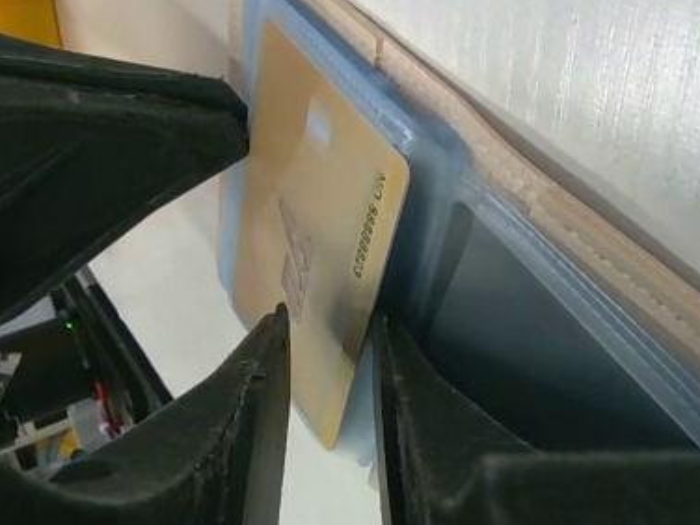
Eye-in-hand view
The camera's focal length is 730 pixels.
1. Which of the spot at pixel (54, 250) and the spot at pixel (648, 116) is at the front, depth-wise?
the spot at pixel (648, 116)
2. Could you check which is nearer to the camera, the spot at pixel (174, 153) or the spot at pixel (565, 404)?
the spot at pixel (565, 404)
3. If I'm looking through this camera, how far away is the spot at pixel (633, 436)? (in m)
roughly 0.103 meters
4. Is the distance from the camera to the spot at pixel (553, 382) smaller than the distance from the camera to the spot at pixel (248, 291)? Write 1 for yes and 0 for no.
1
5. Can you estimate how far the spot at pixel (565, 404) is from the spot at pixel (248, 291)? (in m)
roughly 0.101 meters
